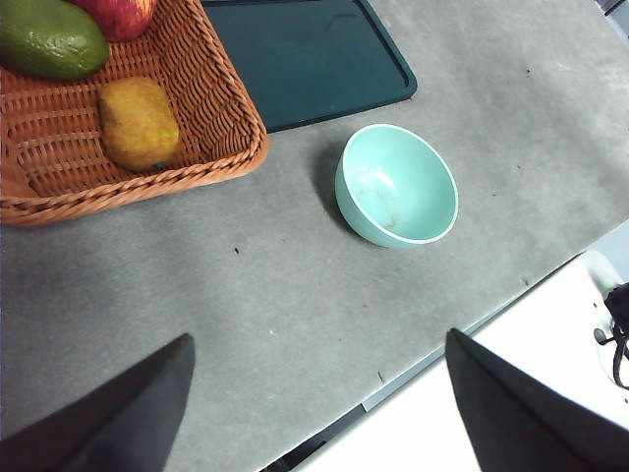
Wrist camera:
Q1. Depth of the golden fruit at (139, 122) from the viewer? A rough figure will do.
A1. 13 inches

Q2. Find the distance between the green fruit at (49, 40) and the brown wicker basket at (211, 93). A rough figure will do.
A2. 5 inches

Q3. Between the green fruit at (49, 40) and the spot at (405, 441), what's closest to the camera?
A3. the green fruit at (49, 40)

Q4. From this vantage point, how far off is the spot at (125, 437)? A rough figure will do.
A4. 3 inches

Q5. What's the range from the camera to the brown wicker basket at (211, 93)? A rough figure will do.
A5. 14 inches

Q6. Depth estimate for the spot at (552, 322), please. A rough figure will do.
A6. 19 inches

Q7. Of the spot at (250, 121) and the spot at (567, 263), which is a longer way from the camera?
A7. the spot at (567, 263)

